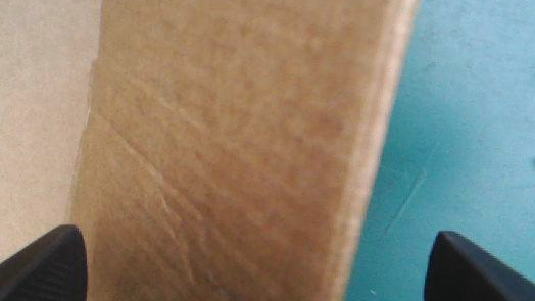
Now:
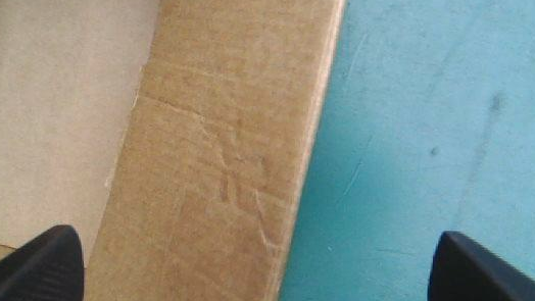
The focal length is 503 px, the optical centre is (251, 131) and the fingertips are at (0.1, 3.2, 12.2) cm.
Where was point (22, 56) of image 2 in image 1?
out of view
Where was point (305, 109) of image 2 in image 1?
[324, 239]
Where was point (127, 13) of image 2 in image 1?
out of view
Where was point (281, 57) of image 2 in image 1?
[274, 107]
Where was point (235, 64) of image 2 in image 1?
[201, 98]
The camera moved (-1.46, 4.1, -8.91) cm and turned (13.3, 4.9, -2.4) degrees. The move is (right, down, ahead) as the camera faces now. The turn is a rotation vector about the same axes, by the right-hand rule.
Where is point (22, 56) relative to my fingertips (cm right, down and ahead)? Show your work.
Same point in image 1: out of view, so can't triangulate
Depth by eye ≈ 27.7 cm
Right of the camera = (x - centre x) × depth / focal length = (22 - 251) × 27.7 / 503 = -12.6 cm
Down from the camera = (y - centre y) × depth / focal length = (56 - 131) × 27.7 / 503 = -4.1 cm
From the fingertips = (right, down, depth) - fingertips = (-12.6, -4.1, 27.7) - (0.1, 3.2, 12.2) = (-12.7, -7.3, 15.5) cm
Is that point where the fingertips would close? no
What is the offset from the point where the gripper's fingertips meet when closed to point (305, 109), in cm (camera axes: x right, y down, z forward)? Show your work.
Same point in image 1: (324, 239)
Lens distortion: small
With the camera's turn undone = (324, 239) rotated by (-13.3, -4.9, 2.4) degrees = (277, 371)
Shift in y = 371 - 109 = 262 px
Pixels from centre = 371 - 131 = 240 px
Depth = (focal length × move down - pixels from centre × move ahead) / shift = (503 × 4.1 - 240 × (-8.91)) / 262 = (2062.3 - (-2138.4)) / 262 = 4200.7 / 262 = 16.0 cm
Right of the camera = (x - centre x) × depth / focal length = (305 - 251) × 16.0 / 503 = 1.7 cm
Down from the camera = (y - centre y) × depth / focal length = (109 - 131) × 16.0 / 503 = -0.7 cm
From the fingertips = (right, down, depth) - fingertips = (1.7, -0.7, 16.0) - (0.1, 3.2, 12.2) = (1.6, -3.9, 3.8) cm
Is that point where the fingertips would close? no
